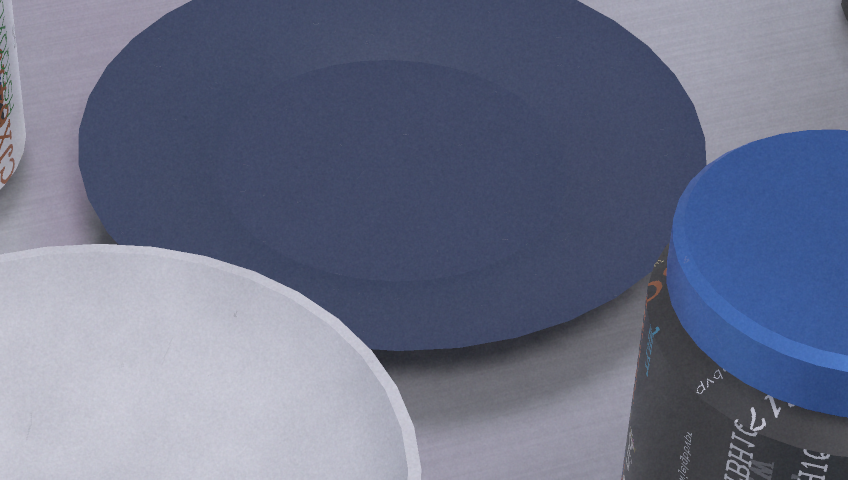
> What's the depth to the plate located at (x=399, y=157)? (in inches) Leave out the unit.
25.2
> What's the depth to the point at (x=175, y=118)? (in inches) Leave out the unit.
25.2
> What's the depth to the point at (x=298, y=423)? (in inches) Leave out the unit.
21.2
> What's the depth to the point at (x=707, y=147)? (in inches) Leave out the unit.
25.8
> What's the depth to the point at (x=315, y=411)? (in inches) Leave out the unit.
21.1
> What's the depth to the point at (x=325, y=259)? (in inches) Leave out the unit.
23.8
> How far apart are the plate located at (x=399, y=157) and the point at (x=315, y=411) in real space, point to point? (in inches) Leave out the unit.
4.9
